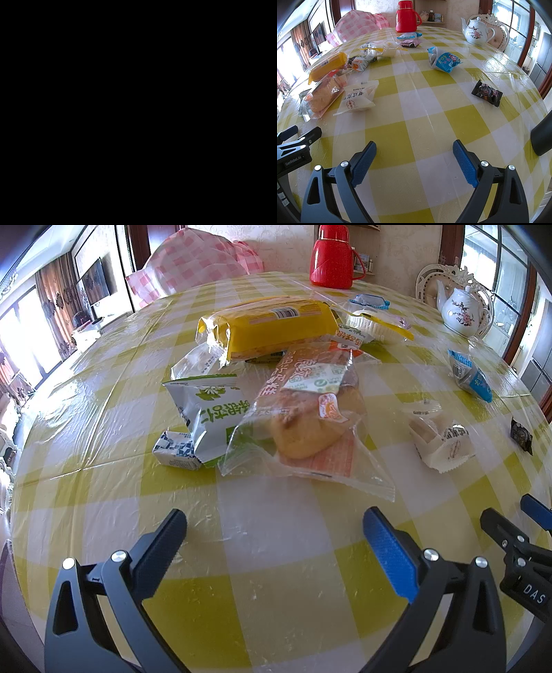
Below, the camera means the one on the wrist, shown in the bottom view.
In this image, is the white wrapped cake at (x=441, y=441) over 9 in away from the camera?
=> No
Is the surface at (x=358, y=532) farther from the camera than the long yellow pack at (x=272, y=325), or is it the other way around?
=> The long yellow pack at (x=272, y=325) is further.
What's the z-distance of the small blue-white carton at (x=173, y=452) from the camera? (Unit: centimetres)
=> The depth is 12.4 cm.
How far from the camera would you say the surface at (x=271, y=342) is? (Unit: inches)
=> Approximately 5.6 in.
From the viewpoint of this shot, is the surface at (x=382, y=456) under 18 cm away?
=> Yes
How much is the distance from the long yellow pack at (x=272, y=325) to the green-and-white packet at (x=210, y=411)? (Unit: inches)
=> About 3.2 in, straight-line.
